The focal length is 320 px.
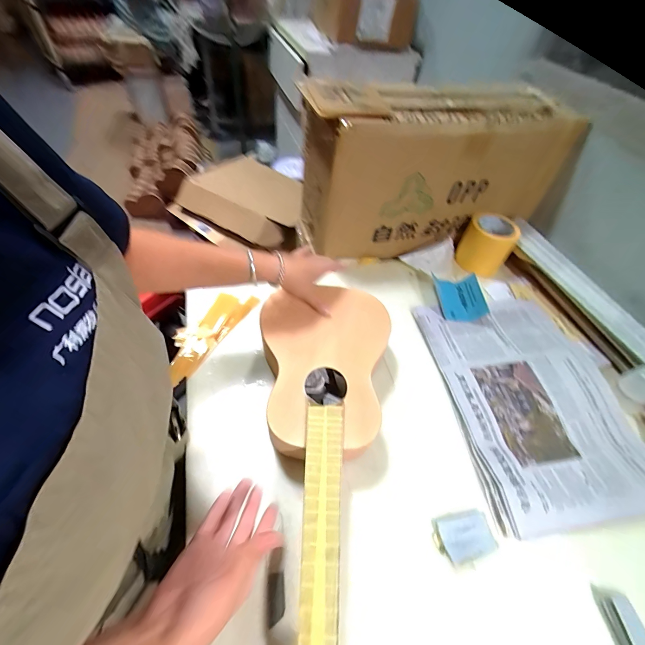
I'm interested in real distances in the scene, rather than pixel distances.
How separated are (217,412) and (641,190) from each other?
82.7 cm

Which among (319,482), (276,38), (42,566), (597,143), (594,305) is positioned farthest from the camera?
(276,38)

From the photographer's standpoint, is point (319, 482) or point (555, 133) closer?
point (319, 482)

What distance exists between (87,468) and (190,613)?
164mm

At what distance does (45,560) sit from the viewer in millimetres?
146

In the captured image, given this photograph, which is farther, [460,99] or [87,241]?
[460,99]

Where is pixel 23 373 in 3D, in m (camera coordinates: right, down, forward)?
(-0.143, 0.025, 0.155)

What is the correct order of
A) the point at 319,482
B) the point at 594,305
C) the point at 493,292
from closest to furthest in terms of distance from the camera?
the point at 319,482 < the point at 594,305 < the point at 493,292

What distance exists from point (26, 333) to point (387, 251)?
2.164 ft

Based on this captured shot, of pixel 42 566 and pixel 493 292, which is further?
pixel 493 292

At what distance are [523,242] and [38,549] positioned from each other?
83.0 centimetres

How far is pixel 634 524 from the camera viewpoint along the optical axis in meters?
0.420

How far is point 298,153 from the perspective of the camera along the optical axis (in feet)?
4.387

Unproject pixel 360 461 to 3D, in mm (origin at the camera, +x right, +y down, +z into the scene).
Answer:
(53, 196, 455)

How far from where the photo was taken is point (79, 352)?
17.7cm

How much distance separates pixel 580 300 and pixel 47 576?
80.7 cm

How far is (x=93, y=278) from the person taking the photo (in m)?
0.201

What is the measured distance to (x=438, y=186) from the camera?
62.8 centimetres

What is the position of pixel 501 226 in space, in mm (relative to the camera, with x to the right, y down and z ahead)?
(402, -215, 726)

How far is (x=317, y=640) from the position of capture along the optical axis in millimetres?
295

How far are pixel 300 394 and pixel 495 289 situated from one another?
52.5 centimetres

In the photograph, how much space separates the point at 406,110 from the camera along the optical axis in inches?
22.72

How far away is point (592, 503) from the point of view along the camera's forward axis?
1.427ft
